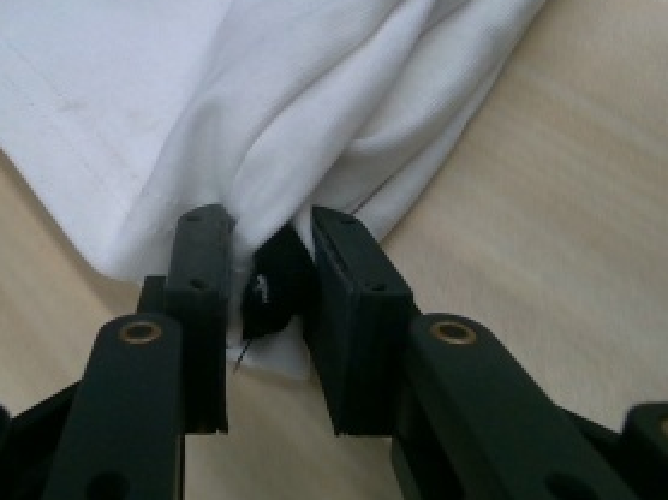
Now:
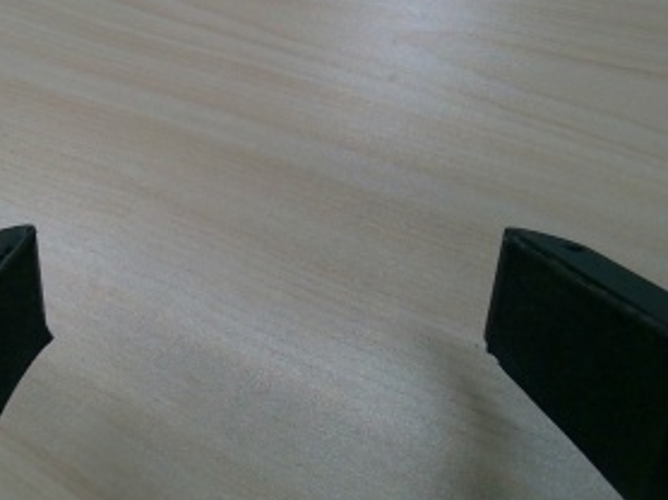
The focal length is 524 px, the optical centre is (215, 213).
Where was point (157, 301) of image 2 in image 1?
out of view
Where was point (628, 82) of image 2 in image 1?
out of view
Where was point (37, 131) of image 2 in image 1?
out of view
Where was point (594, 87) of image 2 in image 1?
out of view
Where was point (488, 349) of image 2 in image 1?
out of view
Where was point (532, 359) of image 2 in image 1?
on the gripper
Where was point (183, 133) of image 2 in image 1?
out of view
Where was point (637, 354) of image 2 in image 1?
on the gripper
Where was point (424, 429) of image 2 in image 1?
out of view
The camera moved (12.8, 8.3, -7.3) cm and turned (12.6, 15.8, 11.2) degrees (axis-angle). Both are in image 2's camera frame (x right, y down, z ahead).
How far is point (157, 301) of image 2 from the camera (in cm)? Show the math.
Same point in image 1: out of view, so can't triangulate
Estimated depth: about 12.7 cm
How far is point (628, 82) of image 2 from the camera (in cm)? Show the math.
Same point in image 1: out of view, so can't triangulate
Estimated depth: about 14.8 cm
